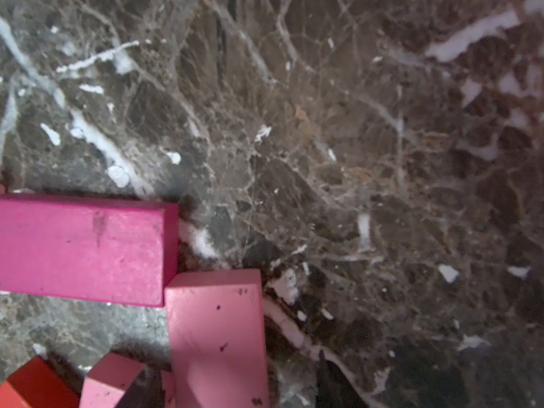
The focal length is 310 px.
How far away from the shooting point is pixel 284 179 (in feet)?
0.339

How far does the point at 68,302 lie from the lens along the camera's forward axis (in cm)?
10.8

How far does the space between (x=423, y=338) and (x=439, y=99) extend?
2.78 inches

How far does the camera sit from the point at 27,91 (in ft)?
0.327

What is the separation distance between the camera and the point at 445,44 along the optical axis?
0.326ft

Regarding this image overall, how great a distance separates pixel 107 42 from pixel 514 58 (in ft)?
0.414

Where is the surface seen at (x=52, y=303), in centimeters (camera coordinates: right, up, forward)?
(-8.2, -3.4, 10.8)

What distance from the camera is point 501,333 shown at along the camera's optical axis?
0.357 ft

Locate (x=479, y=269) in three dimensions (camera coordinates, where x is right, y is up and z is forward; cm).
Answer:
(6.4, -1.9, 10.7)

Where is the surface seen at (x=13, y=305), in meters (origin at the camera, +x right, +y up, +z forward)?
(-0.098, -0.036, 0.108)

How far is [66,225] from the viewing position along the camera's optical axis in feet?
0.295

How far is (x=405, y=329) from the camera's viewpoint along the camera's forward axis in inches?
4.28

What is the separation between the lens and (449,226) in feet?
0.345

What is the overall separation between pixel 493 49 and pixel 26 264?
0.155m

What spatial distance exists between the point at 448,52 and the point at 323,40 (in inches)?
1.45

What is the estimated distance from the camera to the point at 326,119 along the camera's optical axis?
0.101 metres

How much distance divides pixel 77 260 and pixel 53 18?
0.077 metres

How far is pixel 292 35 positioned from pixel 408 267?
7.8cm
